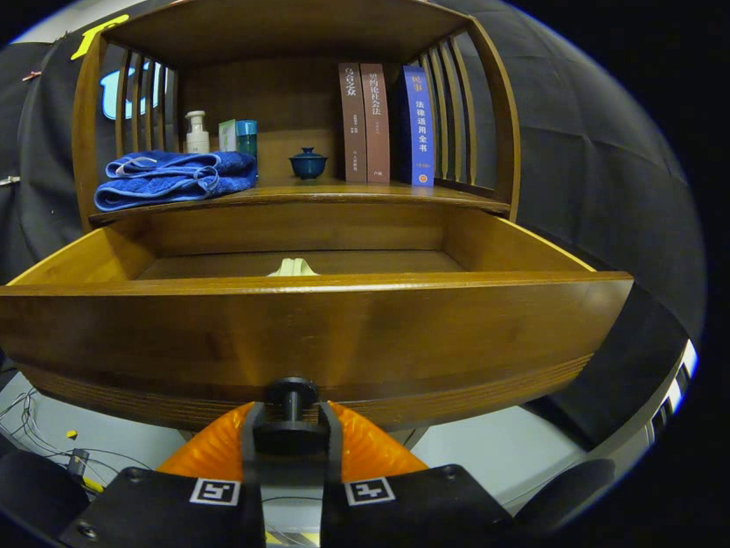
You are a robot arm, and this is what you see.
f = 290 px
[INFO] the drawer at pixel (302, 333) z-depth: 113 millimetres
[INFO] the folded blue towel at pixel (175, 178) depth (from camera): 239 millimetres
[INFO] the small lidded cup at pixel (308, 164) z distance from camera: 460 millimetres
